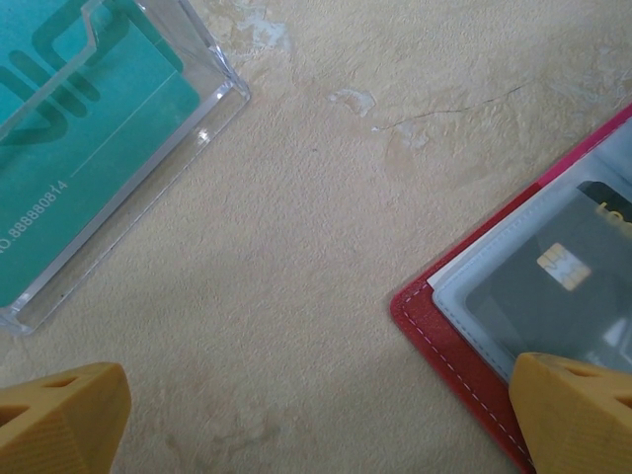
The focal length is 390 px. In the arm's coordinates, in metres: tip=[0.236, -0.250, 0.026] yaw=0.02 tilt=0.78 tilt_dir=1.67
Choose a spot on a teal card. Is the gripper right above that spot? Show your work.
Teal card: pixel (79, 118)
Spot straight below the gripper: (318, 373)
Gap right in the image ~ -0.065 m
Gap up in the image ~ 0.066 m
Image right, in the arm's axes = (cos(yaw), sin(yaw)) = (cos(0.02), sin(0.02)) = (1.000, 0.020)
Image up, in the arm's axes = (-sin(yaw), cos(yaw)) = (-0.020, 1.000)
Move = gap right * image right + gap up * image up = -0.065 * (1.000, 0.020) + 0.066 * (-0.020, 1.000) = (-0.066, 0.065) m
Target = tip + move = (0.236, -0.250) + (-0.066, 0.065) = (0.170, -0.185) m
Length of the move = sqrt((-0.066)**2 + 0.065**2) = 0.093 m
Lined up (within 0.02 m)? 0.093 >= 0.02, so no
